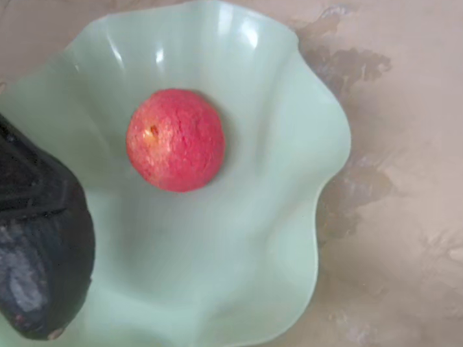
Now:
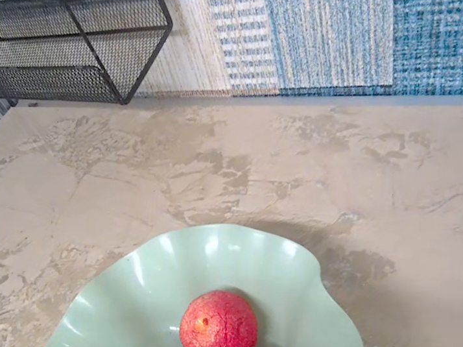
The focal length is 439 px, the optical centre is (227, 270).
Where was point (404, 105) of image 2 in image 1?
out of view
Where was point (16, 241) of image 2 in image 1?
out of view
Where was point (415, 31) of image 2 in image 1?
out of view
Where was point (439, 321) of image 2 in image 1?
[444, 121]
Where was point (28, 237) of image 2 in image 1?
out of view
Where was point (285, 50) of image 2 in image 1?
out of view
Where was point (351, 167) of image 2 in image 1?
out of view
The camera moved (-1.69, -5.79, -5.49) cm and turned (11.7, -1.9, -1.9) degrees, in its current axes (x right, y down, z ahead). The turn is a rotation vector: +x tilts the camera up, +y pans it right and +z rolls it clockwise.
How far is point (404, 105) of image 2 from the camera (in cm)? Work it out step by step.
Same point in image 1: out of view, so can't triangulate
Depth ≈ 44.1 cm
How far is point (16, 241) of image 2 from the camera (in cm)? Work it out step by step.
Same point in image 1: out of view, so can't triangulate
Depth ≈ 51.7 cm
